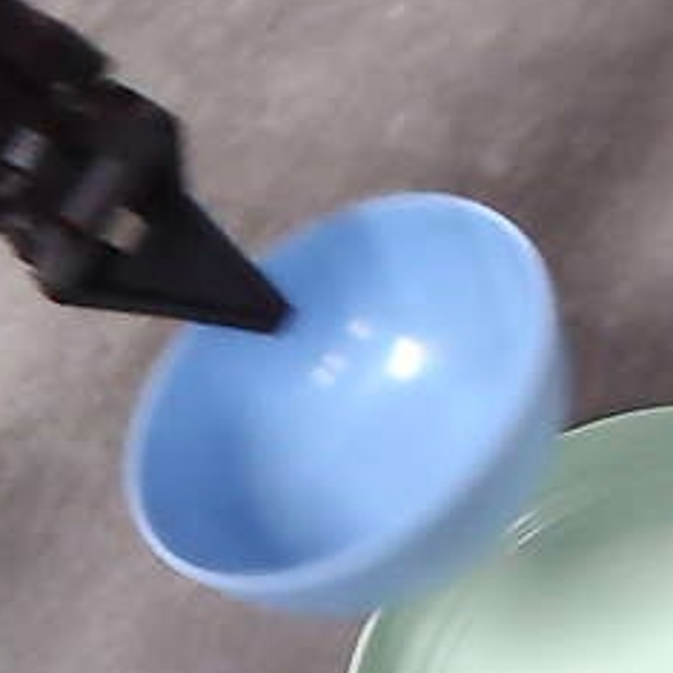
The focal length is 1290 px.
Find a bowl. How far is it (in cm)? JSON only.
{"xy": [339, 399], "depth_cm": 42.4}
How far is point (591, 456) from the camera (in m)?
0.430
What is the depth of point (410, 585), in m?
0.356
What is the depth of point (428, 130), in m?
0.578
